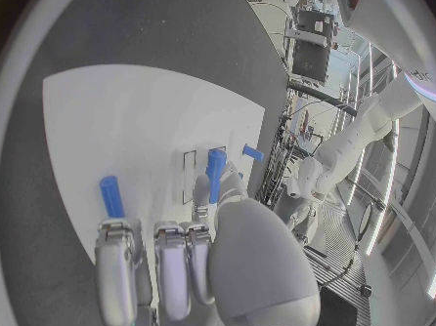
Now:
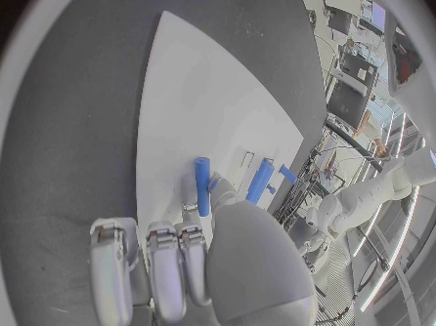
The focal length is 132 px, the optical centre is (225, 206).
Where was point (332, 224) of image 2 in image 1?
[315, 186]
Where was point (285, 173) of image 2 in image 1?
[250, 152]
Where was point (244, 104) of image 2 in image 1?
[165, 106]
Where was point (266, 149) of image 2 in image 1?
[218, 138]
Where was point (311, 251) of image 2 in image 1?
[299, 222]
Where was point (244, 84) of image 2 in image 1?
[157, 85]
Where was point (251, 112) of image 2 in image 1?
[178, 109]
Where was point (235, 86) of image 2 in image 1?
[144, 94]
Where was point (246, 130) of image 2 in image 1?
[179, 130]
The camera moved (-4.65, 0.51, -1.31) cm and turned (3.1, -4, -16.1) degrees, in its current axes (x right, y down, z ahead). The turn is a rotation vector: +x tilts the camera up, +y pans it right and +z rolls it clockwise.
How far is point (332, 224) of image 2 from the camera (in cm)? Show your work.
In image 1: (315, 186)
Lens distortion: too large to triangulate
Depth by eye ≈ 33.1 cm
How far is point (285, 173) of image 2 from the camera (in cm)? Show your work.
In image 1: (250, 152)
Lens distortion: too large to triangulate
Depth by eye ≈ 27.3 cm
